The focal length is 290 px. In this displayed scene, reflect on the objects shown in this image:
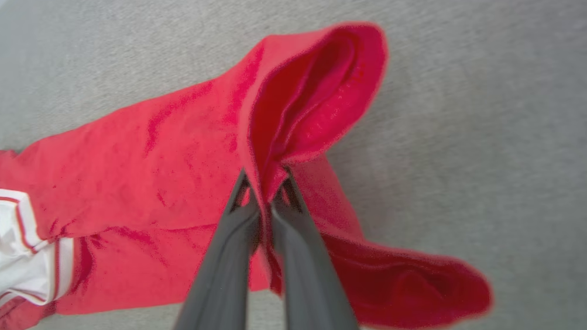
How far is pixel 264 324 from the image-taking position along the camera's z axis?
0.191 metres

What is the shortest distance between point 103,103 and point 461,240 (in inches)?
10.75

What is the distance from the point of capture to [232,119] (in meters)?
0.178

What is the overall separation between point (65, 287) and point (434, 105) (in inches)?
12.03

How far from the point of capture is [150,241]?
0.681 ft

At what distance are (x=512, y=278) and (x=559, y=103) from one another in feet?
0.281

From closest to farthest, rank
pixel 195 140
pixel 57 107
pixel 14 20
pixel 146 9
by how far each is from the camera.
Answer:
pixel 195 140 < pixel 146 9 < pixel 57 107 < pixel 14 20

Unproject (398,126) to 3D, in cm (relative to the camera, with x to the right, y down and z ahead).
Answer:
(5.6, -2.1, 16.0)

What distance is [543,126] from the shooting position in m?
0.143

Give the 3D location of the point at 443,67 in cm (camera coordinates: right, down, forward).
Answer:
(7.7, -5.0, 15.3)

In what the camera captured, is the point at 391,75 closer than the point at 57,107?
Yes

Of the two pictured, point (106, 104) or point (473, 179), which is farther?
point (106, 104)

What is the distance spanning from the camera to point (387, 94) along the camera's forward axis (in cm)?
16.1

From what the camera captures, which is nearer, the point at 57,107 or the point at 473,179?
the point at 473,179

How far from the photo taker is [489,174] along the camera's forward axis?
0.149 metres

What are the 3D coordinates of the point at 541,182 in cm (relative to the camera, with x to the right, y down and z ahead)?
(11.5, 0.8, 14.3)

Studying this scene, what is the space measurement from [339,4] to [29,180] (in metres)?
0.304

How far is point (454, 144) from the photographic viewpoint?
153 millimetres

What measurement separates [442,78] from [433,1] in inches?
1.64

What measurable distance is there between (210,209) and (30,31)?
0.330 meters

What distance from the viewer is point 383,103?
0.161 m

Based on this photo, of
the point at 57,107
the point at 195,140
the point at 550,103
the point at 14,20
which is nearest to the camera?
the point at 550,103

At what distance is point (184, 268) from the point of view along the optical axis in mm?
200
